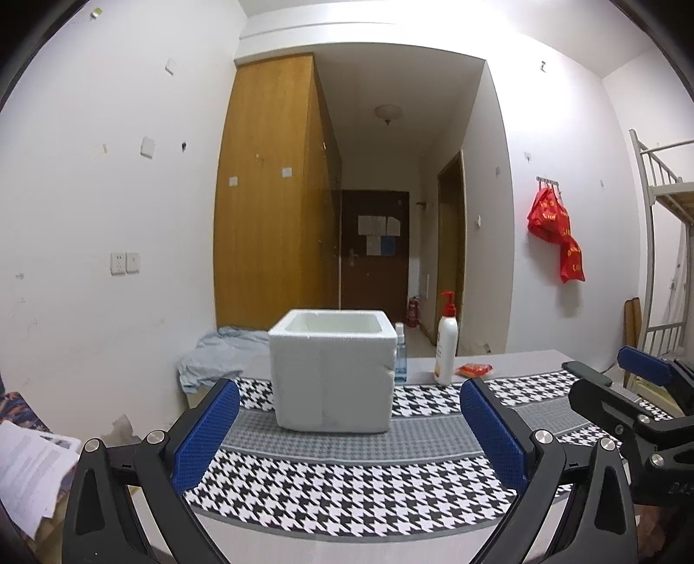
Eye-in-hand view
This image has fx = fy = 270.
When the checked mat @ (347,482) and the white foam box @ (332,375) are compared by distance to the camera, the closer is the checked mat.
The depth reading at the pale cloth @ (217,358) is 124 centimetres.
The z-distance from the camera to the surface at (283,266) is 154 centimetres.
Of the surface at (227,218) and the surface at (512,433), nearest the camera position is the surface at (512,433).
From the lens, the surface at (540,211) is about 121 centimetres away.
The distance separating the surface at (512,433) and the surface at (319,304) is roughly 228 centimetres.
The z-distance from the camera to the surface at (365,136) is 297 centimetres.
